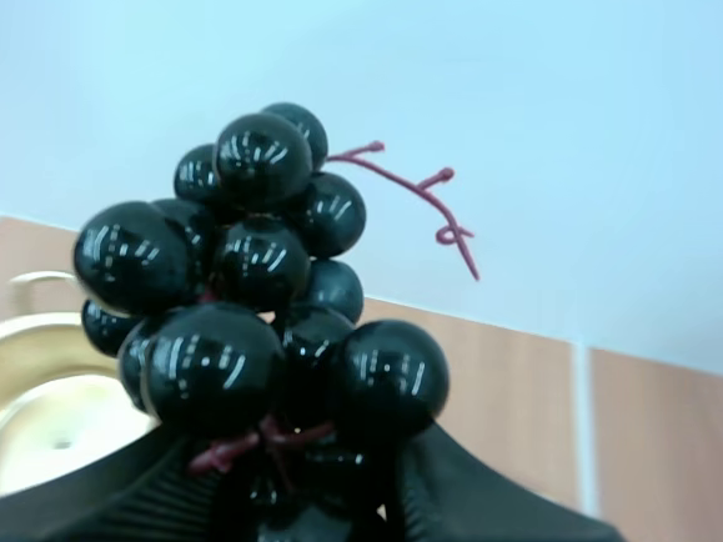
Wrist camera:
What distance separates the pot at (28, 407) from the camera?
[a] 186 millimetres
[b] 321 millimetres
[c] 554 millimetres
[b]
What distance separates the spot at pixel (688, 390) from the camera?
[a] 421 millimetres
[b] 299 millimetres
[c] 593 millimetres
[a]
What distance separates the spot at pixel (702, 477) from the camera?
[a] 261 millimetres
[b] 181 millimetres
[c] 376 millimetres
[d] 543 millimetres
[c]
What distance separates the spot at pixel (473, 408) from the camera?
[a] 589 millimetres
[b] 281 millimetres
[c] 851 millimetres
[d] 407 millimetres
[d]
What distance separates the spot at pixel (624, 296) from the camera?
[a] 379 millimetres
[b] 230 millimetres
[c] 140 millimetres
[a]
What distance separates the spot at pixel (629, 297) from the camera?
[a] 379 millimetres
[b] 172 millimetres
[a]
